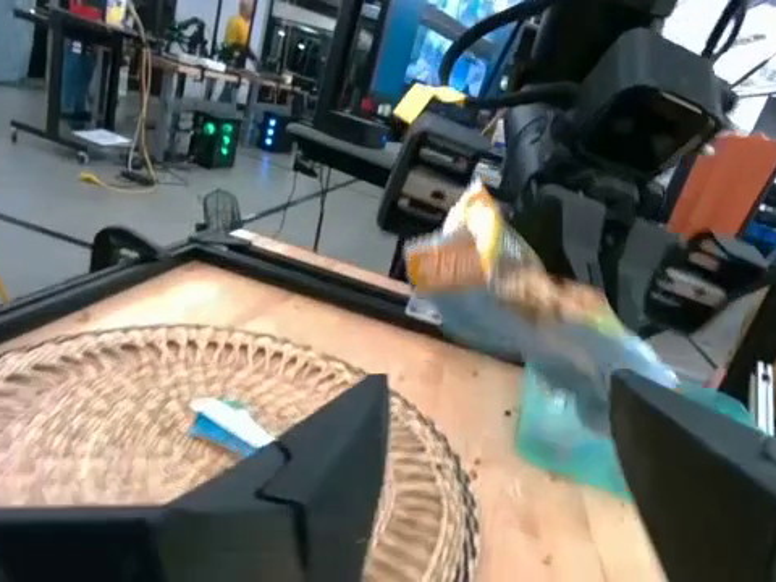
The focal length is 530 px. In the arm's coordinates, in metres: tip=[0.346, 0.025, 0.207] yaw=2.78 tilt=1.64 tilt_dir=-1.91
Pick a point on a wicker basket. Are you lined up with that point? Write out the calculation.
Wicker basket: pixel (60, 417)
Where the gripper would land if lowered vertically: below the image
Gap right in the image ≈ -0.221 m
Gap up in the image ≈ 0.213 m
Image right, in the arm's axes = (cos(yaw), sin(yaw)) = (cos(2.78), sin(2.78)) = (-0.935, 0.354)
Image up, in the arm's axes = (-sin(yaw), cos(yaw)) = (-0.354, -0.935)
Move = gap right · image right + gap up · image up = -0.221 · (-0.935, 0.354) + 0.213 · (-0.354, -0.935) = (0.131, -0.277) m
Target = tip + move = (0.346, 0.025) + (0.131, -0.277) = (0.477, -0.252) m
Distance to move = √(0.131² + (-0.277)²) = 0.306 m
Lined up (within 0.02 m)? 0.306 ≥ 0.02, so no
